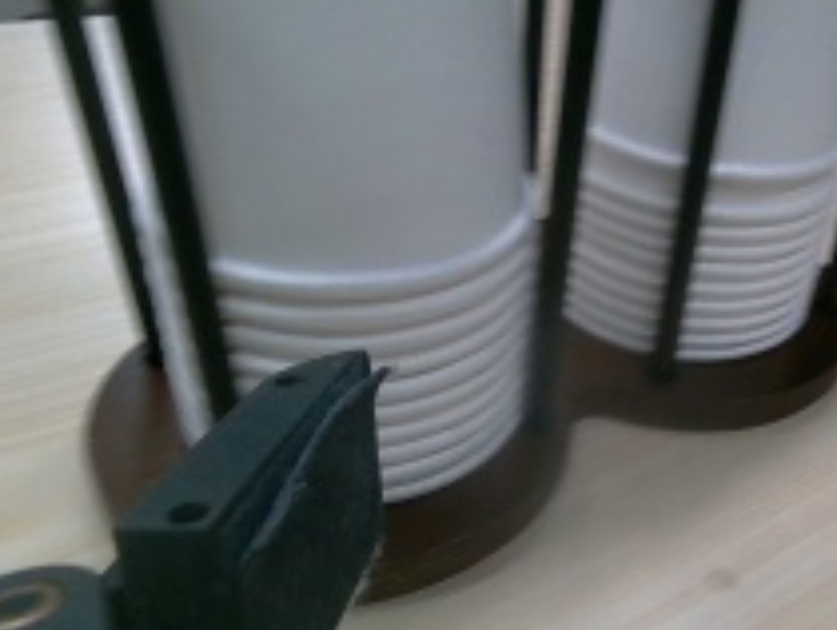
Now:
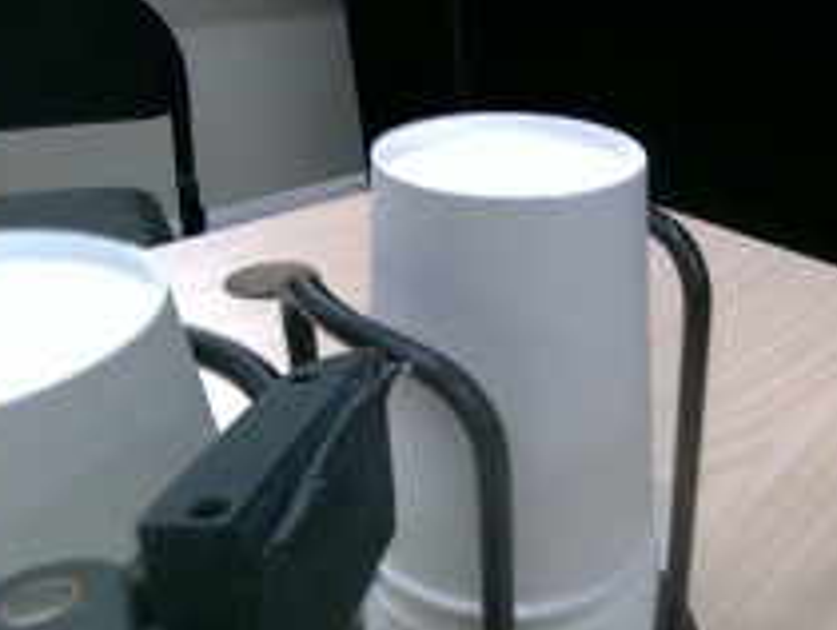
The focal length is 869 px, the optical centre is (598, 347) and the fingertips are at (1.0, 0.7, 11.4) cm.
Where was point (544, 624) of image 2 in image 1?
[736, 192]
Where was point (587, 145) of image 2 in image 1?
out of view
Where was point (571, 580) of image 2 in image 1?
[769, 153]
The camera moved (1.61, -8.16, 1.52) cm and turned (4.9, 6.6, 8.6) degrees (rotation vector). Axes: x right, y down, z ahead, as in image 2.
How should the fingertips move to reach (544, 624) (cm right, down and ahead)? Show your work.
Match in image 1: (736, 192)
Lens distortion: small
Corrected for the turn = (736, 192) rotated by (-4.9, -6.6, -8.6) degrees = (615, 258)
Shift in y = 258 - 624 = -366 px
Pixels from centre = 258 - 347 = -89 px
Depth = (focal length * move down - pixels from centre * move ahead) / shift = (869 * (-8.16) - (-89) * 1.52) / (-366) = (-7091.04 - (-135.28)) / (-366) = -6955.76 / (-366) = 19.0 cm
Right of the camera = (x - centre x) * depth / focal length = (544 - 598) * 19.0 / 869 = -1.2 cm
Down from the camera = (y - centre y) * depth / focal length = (624 - 347) * 19.0 / 869 = 6.1 cm
From the fingertips = (right, down, depth) - fingertips = (-1.2, 6.1, 19.0) - (1.0, 0.7, 11.4) = (-2.2, 5.4, 7.6) cm
Between the fingers? no
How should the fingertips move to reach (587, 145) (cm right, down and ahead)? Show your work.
Match in image 1: out of view, so can't triangulate
Depth ≈ 18.0 cm
Right of the camera = (x - centre x) * depth / focal length = (587 - 598) * 18.0 / 869 = -0.2 cm
Down from the camera = (y - centre y) * depth / focal length = (145 - 347) * 18.0 / 869 = -4.2 cm
From the fingertips = (right, down, depth) - fingertips = (-0.2, -4.2, 18.0) - (1.0, 0.7, 11.4) = (-1.2, -4.9, 6.6) cm
Between the fingers? no
